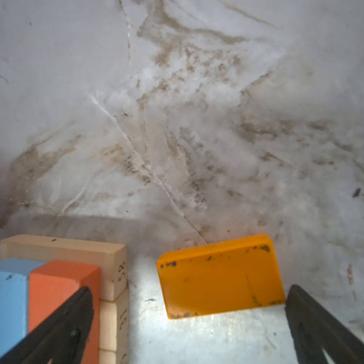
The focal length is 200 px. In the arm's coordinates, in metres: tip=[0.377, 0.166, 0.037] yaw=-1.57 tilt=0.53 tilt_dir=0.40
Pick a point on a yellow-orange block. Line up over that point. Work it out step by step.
Yellow-orange block: pixel (221, 276)
Where the gripper would land: (190, 290)
Offset right in the image ~ 0.015 m
Offset up in the image ~ 0.007 m
Image right, in the arm's axes = (cos(yaw), sin(yaw)) = (cos(-1.57), sin(-1.57)) = (0.001, -1.000)
Image up, in the arm's axes = (-sin(yaw), cos(yaw)) = (1.000, 0.001)
Move = offset right * image right + offset up * image up = 0.015 * (0.001, -1.000) + 0.007 * (1.000, 0.001) = (0.007, -0.015) m
Target = tip + move = (0.377, 0.166) + (0.007, -0.015) = (0.384, 0.151) m
Distance to move = sqrt(0.007**2 + (-0.015)**2) = 0.017 m
Already lined up (within 0.02 m)? 0.017 < 0.02, so yes
